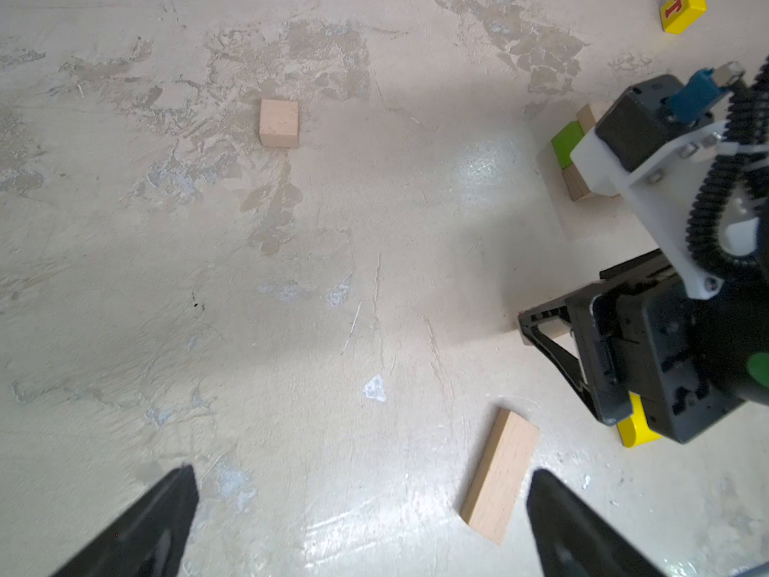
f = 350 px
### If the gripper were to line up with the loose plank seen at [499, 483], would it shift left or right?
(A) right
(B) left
(A)

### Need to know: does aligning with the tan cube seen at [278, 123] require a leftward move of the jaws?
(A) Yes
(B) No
(A)

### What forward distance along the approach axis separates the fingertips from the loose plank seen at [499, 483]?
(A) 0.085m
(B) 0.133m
(A)

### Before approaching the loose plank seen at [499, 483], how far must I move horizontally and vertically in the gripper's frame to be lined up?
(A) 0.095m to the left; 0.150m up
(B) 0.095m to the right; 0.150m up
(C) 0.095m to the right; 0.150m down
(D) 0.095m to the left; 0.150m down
(C)

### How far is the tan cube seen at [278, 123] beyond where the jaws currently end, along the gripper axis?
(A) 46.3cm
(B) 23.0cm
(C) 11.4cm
(B)

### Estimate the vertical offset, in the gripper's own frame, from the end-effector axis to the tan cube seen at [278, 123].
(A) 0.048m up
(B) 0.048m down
(A)

